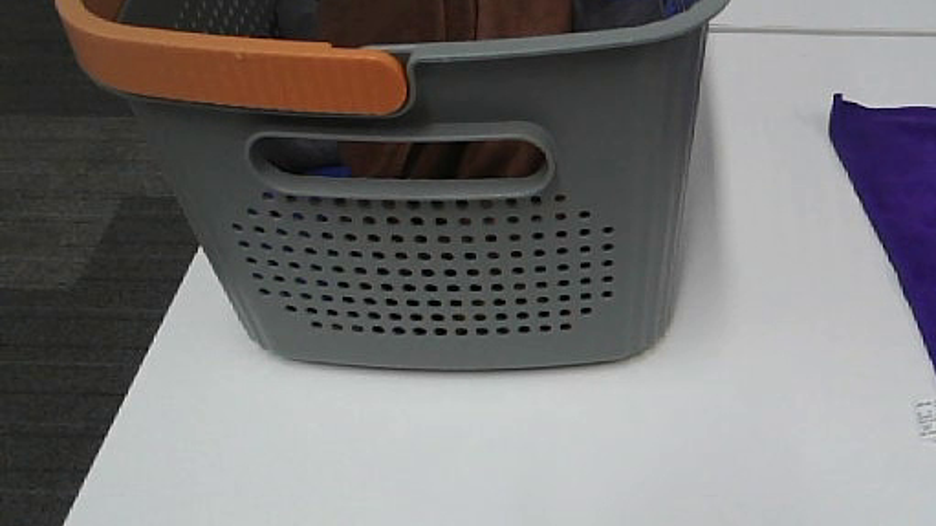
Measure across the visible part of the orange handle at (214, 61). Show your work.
True size ≈ 12.5 cm
Endpoints: (64, 21), (394, 109)
Apparent size = √((394 - 64)² + (109 - 21)²) = 342 px
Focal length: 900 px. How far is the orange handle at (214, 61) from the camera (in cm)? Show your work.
Depth = focal length × true size / apparent size = 900 × 12.5 / 342 = 32.9 cm
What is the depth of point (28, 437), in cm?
133.4
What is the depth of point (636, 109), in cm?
34.3
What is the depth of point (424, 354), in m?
0.45
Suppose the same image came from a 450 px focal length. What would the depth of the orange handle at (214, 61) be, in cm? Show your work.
Depth = focal length × true size / apparent size = 450 × 12.5 / 342 = 16.4 cm
